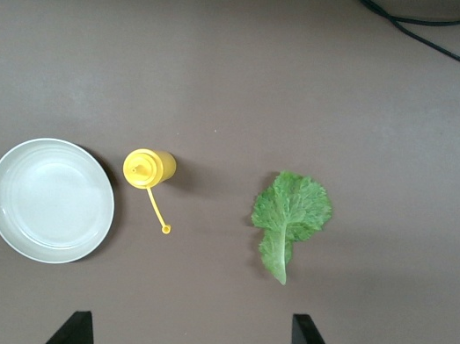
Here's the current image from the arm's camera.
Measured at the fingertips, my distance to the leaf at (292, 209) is 39.1 cm.
